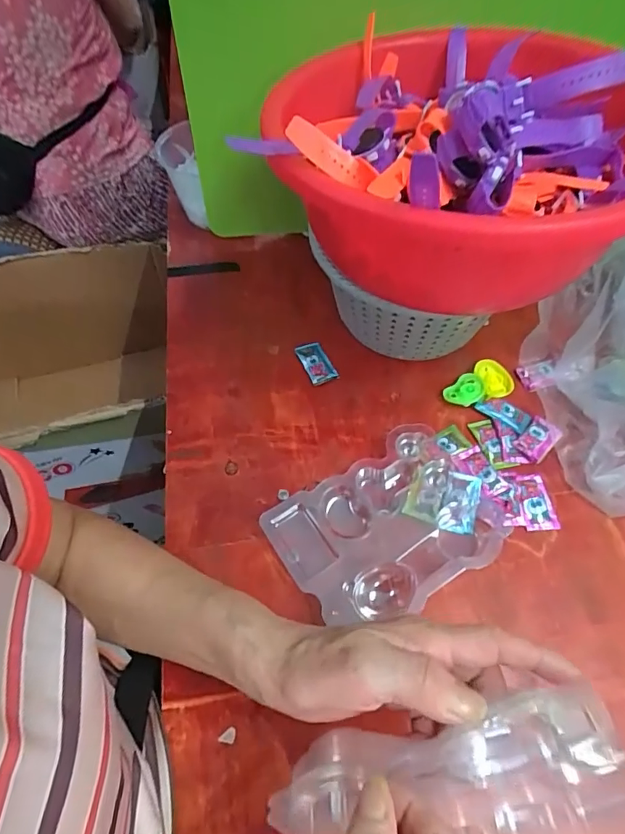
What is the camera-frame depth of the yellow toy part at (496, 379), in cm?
50.0
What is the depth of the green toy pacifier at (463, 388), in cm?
49.1
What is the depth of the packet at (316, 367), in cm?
51.6
